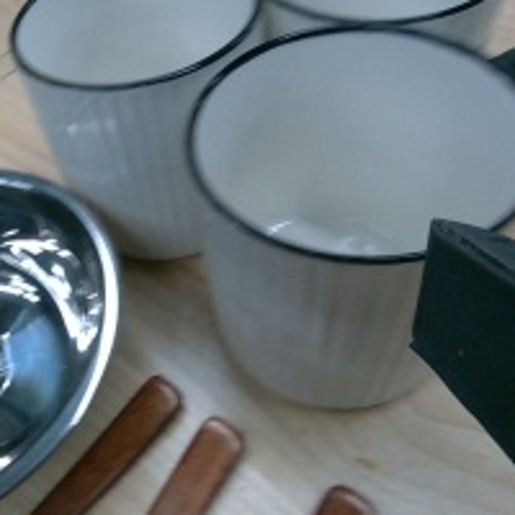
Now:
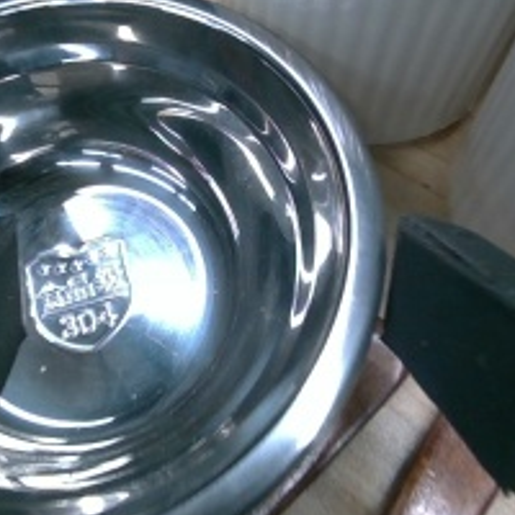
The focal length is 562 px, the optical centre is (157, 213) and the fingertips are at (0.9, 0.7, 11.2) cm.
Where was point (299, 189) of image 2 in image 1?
[90, 288]
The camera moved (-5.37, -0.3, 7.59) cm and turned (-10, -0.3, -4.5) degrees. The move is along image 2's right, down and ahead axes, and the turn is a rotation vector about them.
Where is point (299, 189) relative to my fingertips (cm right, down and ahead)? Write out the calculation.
Match in image 1: (90, 288)
Lens distortion: small
Without the rotation = (90, 288) rotated by (10, 0.3, 4.5) degrees = (92, 184)
Disparity in x = 92 - 299 = -207 px
Pixels from centre = 92 - 157 = -65 px
Depth = (focal length · move right - pixels from centre · move ahead) / disparity = (562 · (-5.37) - (-65) · 7.59) / (-207) = (-3017.94 - (-493.35)) / (-207) = -2524.59 / (-207) = 12.2 cm
Right of the camera = (x - centre x) · depth / focal length = (299 - 157) · 12.2 / 562 = 3.1 cm
Down from the camera = (y - centre y) · depth / focal length = (189 - 213) · 12.2 / 562 = -0.5 cm
Offset = (right, down, depth) - fingertips = (3.1, -0.5, 12.2) - (0.9, 0.7, 11.2) = (2.2, -1.2, 1.0) cm
If I closed now, would that point be between the fingertips? maybe
